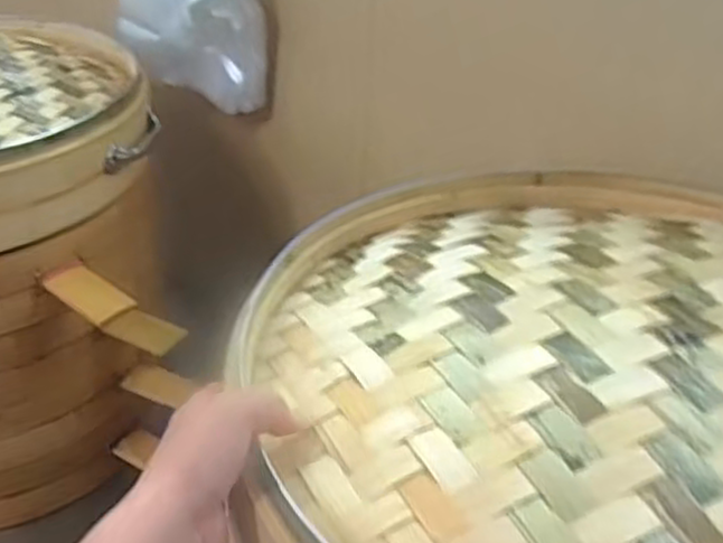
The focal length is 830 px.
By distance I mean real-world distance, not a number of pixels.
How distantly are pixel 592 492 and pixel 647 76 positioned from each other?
0.458 m

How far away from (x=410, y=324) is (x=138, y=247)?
47.0cm

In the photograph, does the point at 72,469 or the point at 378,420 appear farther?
the point at 72,469

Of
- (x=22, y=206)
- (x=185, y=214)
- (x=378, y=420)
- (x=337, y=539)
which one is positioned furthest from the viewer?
(x=185, y=214)

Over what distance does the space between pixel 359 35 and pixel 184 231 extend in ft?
1.220

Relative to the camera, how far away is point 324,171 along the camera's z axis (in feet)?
3.443

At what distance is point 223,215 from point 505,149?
1.316 feet

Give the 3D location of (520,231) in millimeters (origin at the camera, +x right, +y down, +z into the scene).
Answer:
(115, -31, 645)

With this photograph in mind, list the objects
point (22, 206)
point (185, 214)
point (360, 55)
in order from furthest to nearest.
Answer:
point (185, 214) > point (360, 55) > point (22, 206)

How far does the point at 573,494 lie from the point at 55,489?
0.728 metres

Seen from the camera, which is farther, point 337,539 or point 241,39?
point 241,39

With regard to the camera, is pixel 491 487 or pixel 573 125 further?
pixel 573 125

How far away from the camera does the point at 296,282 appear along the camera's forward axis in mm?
631

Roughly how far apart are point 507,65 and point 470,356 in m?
0.442

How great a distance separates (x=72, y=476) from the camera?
980 millimetres

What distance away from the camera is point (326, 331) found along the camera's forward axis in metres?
0.564

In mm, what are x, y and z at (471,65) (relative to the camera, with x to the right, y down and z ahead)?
(112, -216, 888)

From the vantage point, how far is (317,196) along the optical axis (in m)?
1.071

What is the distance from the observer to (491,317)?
21.36 inches

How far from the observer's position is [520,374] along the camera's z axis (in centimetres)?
49.9

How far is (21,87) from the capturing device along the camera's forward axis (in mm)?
860

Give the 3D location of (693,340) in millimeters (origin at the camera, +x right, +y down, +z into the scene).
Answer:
(188, 39, 523)

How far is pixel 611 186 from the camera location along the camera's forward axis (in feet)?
2.552
